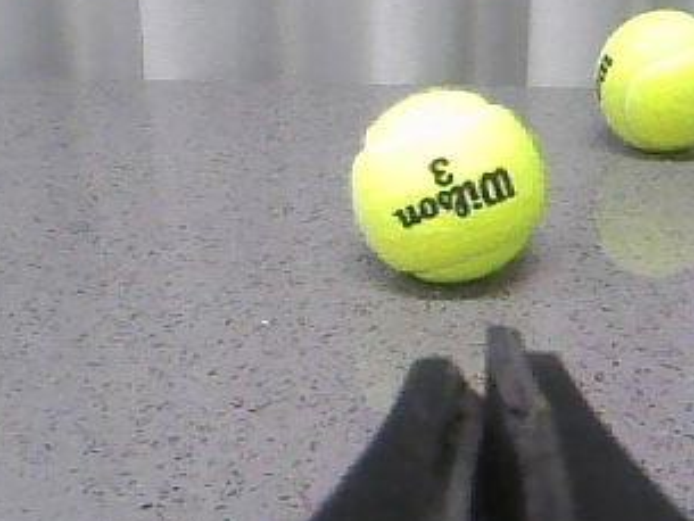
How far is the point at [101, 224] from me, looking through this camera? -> About 18.2 in from the camera.
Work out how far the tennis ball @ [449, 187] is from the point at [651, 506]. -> The distance is about 11.1 in.
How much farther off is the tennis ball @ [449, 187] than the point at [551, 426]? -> I'd say 10.4 in.
